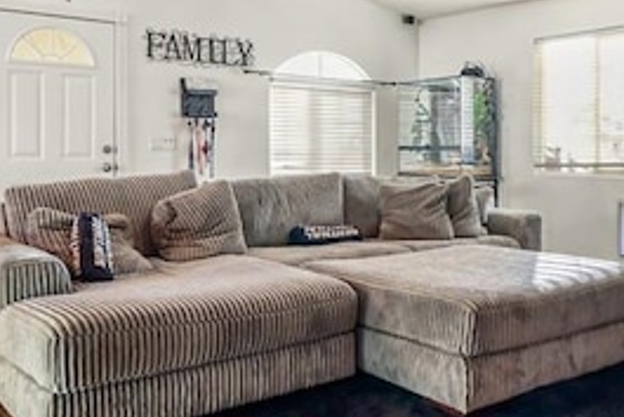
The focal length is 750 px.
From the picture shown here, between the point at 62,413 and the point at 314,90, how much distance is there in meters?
4.63

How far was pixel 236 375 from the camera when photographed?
9.91 feet

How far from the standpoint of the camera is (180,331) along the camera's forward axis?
284 centimetres

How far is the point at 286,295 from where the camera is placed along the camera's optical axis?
3124mm

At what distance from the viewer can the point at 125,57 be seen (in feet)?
19.2

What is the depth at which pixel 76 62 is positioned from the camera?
18.8 feet

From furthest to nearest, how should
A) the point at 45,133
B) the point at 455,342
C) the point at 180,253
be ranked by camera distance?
the point at 45,133, the point at 180,253, the point at 455,342

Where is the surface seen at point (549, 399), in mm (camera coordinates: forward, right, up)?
(3061, 1003, -798)

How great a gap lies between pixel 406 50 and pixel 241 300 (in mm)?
4923

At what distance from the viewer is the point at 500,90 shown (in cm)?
658

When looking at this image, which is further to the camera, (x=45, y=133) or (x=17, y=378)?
(x=45, y=133)

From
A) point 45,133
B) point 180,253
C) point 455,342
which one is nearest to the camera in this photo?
point 455,342

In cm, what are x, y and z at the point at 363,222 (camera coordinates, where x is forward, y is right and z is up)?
(497, 36, -9)

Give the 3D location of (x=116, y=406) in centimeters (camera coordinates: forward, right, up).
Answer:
(277, -67, -69)

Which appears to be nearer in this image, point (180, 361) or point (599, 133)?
point (180, 361)

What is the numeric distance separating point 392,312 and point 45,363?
1313 millimetres

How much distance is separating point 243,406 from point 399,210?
82.5 inches

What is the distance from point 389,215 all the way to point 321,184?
48 centimetres

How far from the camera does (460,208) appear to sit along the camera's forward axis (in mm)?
4932

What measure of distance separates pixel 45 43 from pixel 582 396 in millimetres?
4428

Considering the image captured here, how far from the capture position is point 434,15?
7.18 meters

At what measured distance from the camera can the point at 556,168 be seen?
6158 mm

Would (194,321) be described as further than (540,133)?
No
